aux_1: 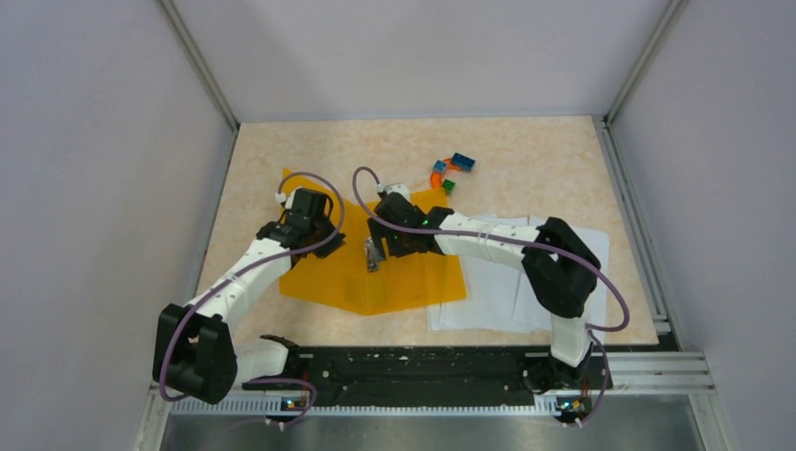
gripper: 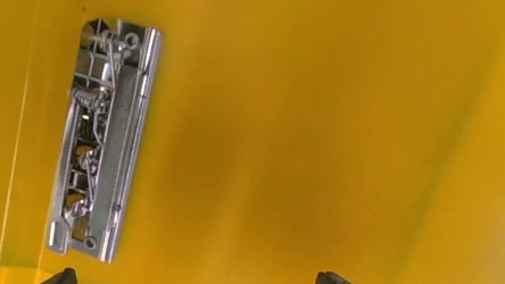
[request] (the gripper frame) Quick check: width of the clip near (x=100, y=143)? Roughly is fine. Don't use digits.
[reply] three centimetres
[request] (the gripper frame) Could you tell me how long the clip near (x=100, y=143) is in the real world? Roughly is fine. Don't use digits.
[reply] ten centimetres
